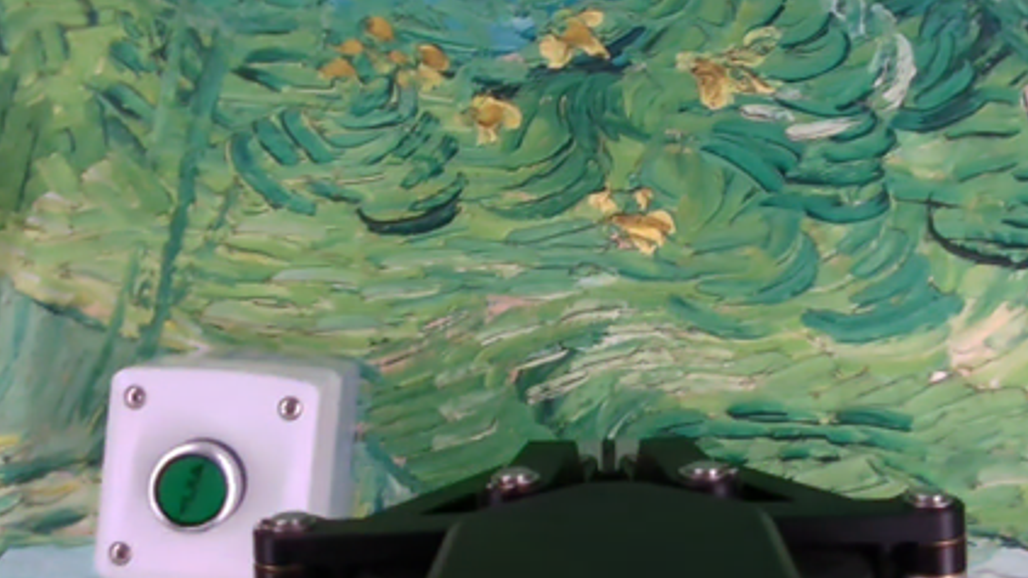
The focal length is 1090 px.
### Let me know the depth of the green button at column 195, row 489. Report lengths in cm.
The camera sees the green button at column 195, row 489 at a depth of 36.4 centimeters.

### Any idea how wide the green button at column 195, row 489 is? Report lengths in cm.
Measured across, the green button at column 195, row 489 comes to 2.3 centimeters.

